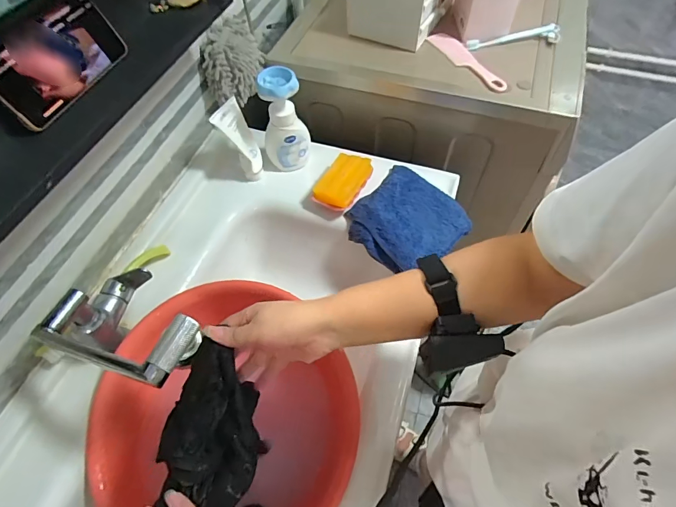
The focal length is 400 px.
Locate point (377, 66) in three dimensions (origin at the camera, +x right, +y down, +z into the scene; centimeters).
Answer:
(7.7, -36.5, 78.1)

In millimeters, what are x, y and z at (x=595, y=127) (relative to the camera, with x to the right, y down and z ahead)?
(1307, -642, 2025)

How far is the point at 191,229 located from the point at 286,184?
0.687 ft

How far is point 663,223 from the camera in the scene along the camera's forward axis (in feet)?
0.698

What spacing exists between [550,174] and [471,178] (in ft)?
0.483

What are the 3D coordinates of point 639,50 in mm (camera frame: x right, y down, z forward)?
(1333, -898, 1763)

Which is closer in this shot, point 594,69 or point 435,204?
point 435,204

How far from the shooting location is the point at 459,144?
78.6cm

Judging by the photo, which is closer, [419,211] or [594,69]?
[419,211]

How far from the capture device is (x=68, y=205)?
55.3cm

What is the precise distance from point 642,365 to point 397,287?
0.198 meters

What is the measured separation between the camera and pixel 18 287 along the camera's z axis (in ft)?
1.641

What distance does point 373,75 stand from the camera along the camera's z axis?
2.510 feet

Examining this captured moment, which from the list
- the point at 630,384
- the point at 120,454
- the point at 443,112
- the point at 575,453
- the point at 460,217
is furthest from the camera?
the point at 443,112

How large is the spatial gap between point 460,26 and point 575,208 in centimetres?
68.6

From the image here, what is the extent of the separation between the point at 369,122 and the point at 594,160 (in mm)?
1582

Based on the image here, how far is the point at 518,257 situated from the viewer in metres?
0.366

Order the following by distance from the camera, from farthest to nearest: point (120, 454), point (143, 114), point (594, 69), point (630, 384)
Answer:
point (594, 69) > point (143, 114) > point (120, 454) > point (630, 384)

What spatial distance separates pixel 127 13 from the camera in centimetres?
55.1

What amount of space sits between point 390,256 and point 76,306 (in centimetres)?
44.9

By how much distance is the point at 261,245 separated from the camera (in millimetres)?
803

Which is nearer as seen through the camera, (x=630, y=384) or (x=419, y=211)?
(x=630, y=384)

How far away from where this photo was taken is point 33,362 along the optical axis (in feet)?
1.811
